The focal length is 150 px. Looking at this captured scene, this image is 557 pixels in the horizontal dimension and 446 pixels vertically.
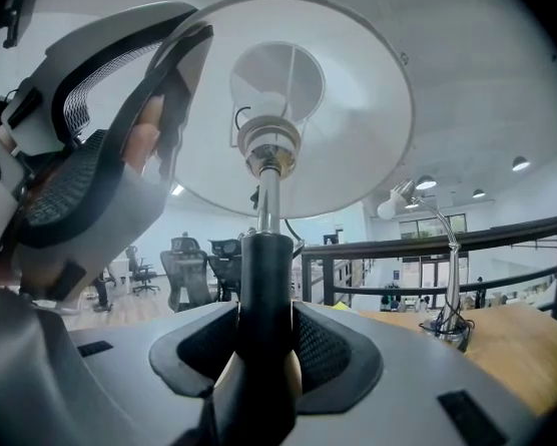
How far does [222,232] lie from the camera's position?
598.2cm

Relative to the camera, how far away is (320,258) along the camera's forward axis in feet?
2.746

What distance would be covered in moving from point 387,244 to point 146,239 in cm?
584.6

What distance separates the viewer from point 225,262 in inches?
49.16

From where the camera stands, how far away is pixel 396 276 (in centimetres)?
536.0

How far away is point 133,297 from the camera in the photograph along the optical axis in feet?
7.231

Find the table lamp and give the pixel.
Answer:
(265, 263)

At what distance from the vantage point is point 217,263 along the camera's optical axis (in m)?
1.282

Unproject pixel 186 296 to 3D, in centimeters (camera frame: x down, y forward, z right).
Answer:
(70.4, 121.0, -87.1)

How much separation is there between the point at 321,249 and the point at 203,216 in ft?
18.772

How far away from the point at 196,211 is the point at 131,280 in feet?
10.894

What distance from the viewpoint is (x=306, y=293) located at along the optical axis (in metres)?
0.859

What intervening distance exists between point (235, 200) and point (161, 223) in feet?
19.056

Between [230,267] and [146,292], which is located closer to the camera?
[230,267]

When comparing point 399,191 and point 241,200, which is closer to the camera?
point 241,200

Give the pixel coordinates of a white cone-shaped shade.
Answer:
[344, 123]

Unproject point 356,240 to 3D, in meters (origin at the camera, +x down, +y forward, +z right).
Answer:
(0.539, 4.707, 2.545)

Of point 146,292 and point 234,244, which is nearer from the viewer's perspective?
point 234,244

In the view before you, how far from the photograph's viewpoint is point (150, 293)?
262.3cm
